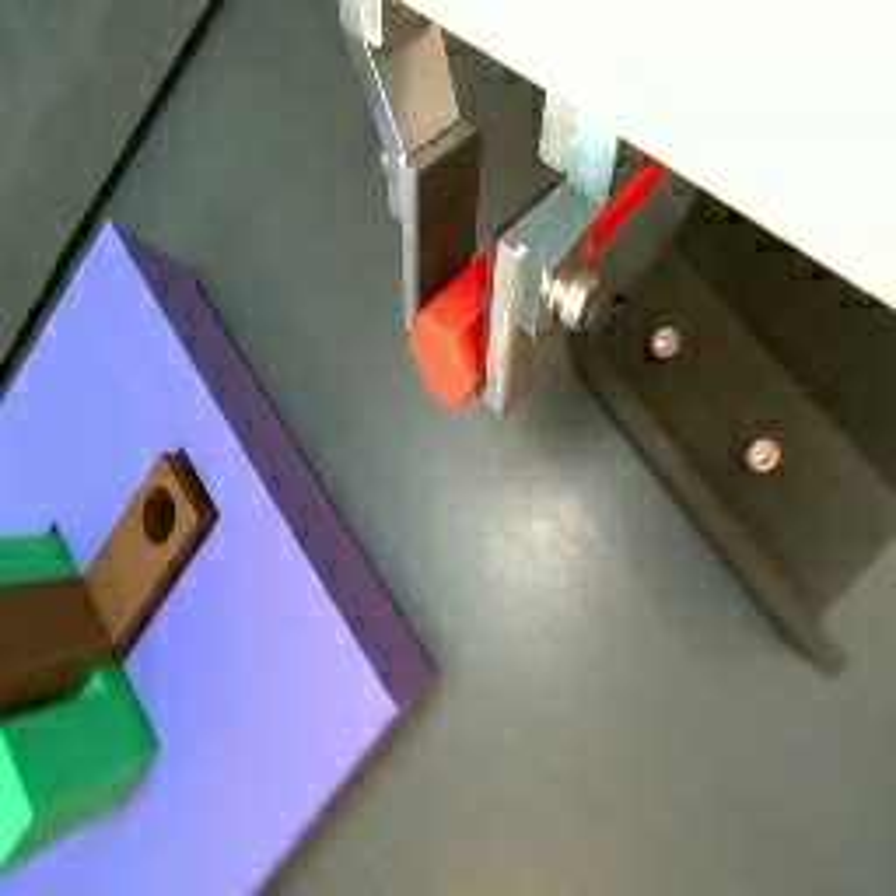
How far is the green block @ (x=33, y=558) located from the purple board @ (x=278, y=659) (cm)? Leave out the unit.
12.7

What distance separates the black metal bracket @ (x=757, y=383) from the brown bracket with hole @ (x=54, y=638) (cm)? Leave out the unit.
29.6

